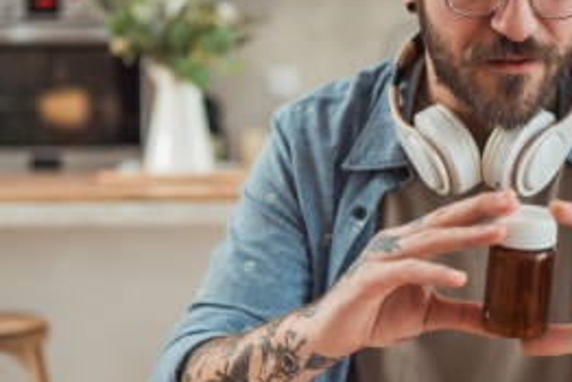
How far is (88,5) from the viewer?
4051mm

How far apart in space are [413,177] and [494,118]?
0.15 metres

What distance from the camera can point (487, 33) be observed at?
1.25 meters

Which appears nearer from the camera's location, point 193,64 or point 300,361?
point 300,361

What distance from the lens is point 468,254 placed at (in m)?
1.41

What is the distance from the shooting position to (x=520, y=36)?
1.24 metres

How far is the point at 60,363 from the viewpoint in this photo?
259 centimetres

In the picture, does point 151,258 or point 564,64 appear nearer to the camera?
point 564,64

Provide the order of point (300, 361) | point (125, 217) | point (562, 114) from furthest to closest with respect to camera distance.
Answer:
point (125, 217)
point (562, 114)
point (300, 361)

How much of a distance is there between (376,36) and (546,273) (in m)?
3.77

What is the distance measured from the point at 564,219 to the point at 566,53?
402 mm

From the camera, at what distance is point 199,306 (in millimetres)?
1302

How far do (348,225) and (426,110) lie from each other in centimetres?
19

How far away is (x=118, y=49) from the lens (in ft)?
8.91

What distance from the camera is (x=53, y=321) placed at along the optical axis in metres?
2.58

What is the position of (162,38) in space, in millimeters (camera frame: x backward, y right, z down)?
(-2725, -313, -387)

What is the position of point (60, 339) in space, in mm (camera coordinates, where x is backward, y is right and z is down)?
(-2588, -550, 361)

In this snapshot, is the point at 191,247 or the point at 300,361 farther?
the point at 191,247

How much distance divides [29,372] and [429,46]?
4.84 ft

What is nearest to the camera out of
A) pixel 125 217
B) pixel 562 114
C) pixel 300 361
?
pixel 300 361

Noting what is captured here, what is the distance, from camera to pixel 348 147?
56.7 inches

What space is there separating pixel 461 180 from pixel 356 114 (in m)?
0.21

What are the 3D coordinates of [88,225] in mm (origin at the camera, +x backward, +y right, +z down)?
(-2467, -457, 81)
